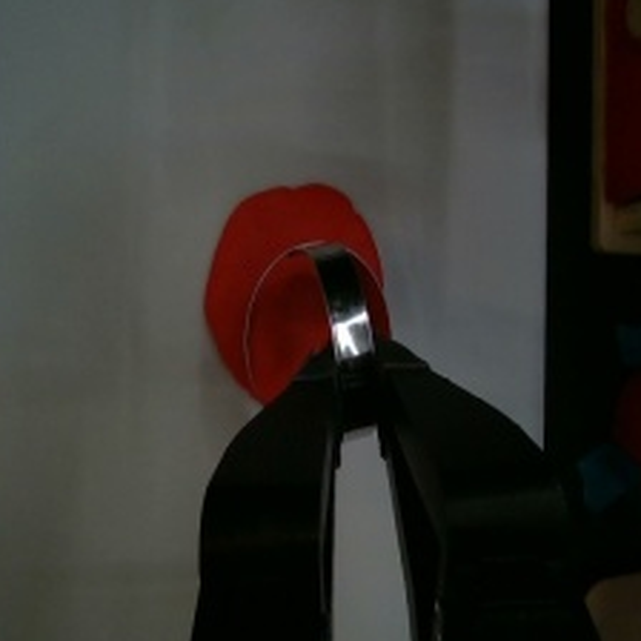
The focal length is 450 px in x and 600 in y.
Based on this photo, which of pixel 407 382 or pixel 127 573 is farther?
pixel 127 573

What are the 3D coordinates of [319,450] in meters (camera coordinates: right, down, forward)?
(0.000, 0.018, 0.084)

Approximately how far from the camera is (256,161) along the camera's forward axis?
22.3cm

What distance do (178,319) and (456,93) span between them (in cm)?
17.1

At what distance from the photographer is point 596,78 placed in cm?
24.6

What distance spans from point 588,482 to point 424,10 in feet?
0.71

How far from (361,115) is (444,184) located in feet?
0.17

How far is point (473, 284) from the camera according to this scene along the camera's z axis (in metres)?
0.24

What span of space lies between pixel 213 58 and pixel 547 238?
194 millimetres

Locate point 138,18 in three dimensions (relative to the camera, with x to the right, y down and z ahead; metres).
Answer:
(-0.087, -0.109, 0.213)

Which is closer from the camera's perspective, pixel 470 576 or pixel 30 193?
pixel 470 576

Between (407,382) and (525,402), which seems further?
(525,402)

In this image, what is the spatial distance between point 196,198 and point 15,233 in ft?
0.27

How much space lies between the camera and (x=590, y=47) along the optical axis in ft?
0.82

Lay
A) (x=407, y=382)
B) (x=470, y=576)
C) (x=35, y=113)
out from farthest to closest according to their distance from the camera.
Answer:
(x=35, y=113) → (x=407, y=382) → (x=470, y=576)

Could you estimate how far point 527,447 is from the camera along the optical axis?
0.255 feet

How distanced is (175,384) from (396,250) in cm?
12.2

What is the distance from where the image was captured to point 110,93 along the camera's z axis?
0.21 meters

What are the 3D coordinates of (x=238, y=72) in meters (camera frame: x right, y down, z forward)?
(-0.040, -0.092, 0.221)

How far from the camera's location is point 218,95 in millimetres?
219

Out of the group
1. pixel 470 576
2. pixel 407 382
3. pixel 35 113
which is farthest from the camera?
pixel 35 113

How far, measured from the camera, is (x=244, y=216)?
0.22m

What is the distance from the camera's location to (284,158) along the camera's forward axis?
0.23 metres
